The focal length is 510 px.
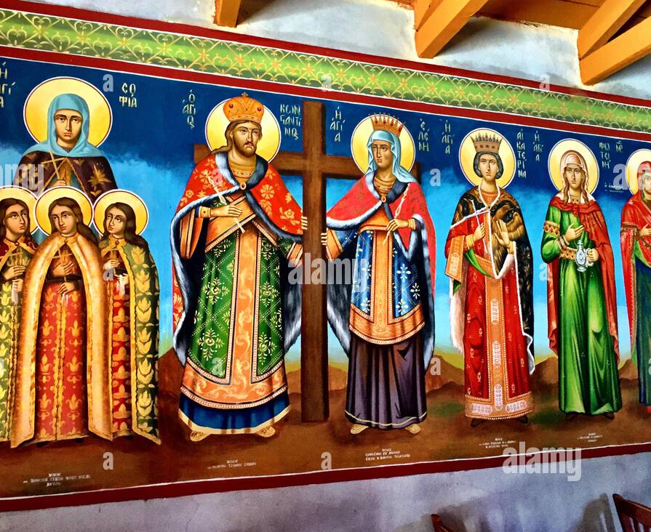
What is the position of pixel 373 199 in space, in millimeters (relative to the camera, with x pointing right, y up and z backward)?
(269, 365, -2915)

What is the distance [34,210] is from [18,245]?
0.58ft

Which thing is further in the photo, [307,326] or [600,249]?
[600,249]

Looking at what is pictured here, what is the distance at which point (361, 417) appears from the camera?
2.67 meters

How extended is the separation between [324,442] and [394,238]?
46.4 inches

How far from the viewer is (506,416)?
9.57 ft

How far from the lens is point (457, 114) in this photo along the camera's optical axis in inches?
125

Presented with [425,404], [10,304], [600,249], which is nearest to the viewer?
[10,304]

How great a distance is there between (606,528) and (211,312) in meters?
2.64

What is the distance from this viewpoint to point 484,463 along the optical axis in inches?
111

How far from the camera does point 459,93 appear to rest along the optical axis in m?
3.21

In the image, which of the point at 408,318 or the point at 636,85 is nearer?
the point at 408,318

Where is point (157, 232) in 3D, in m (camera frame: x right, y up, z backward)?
(-0.82, 0.16, -2.54)

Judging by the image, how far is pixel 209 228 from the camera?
2.63 meters

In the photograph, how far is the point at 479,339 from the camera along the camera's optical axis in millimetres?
2950

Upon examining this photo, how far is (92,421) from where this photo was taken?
7.54 feet

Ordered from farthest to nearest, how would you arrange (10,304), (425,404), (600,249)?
(600,249), (425,404), (10,304)

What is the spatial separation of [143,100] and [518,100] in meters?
2.24

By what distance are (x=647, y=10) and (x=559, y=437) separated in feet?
9.06

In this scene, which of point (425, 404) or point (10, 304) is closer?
point (10, 304)

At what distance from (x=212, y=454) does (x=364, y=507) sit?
839 millimetres

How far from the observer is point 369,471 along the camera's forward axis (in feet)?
8.59

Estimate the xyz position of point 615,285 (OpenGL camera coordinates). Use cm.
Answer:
(188, -14, -333)
